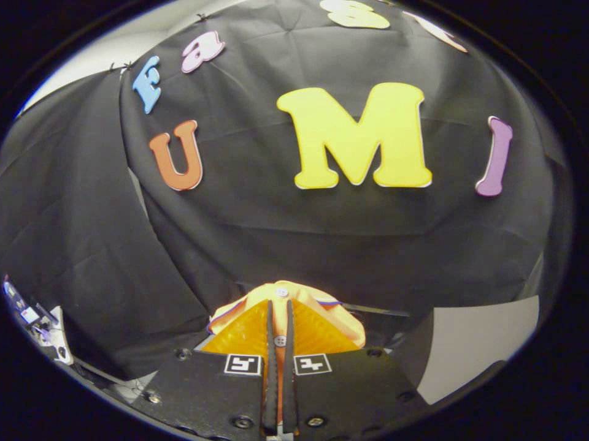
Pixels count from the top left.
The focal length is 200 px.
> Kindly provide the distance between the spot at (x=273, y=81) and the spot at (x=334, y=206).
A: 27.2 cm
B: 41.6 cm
B
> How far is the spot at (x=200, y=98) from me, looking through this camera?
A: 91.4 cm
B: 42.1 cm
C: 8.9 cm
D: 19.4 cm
B
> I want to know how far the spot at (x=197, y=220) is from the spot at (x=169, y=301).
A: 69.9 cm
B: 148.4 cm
A
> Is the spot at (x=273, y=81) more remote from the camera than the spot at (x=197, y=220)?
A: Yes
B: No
B
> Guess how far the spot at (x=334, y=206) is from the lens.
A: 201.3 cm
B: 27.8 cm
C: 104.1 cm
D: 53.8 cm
D
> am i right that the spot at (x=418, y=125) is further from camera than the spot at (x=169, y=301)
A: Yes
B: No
B
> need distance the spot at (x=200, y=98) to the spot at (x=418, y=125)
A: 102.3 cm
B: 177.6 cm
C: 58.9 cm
C
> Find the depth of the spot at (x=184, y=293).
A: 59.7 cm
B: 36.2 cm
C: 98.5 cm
C
